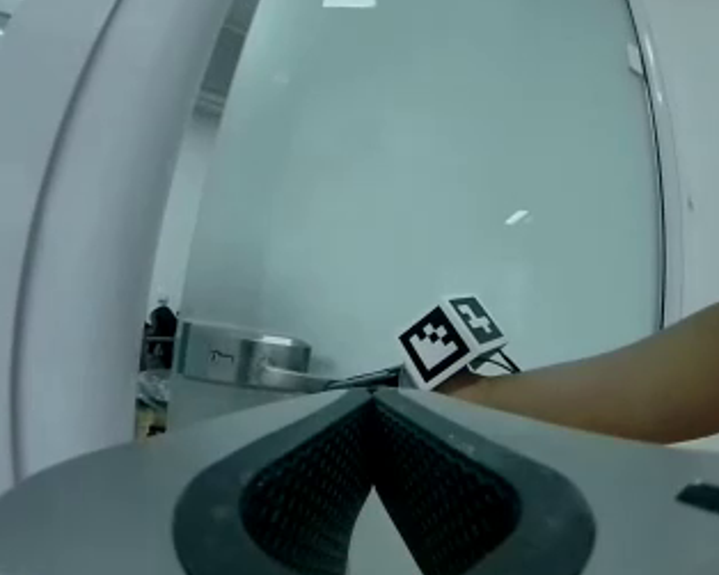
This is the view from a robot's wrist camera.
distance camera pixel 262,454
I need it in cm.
7 cm

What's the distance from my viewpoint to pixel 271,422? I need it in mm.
92 mm

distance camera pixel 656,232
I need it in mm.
587 mm

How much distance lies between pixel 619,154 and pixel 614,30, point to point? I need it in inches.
14 in

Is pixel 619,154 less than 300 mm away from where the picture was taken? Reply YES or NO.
NO

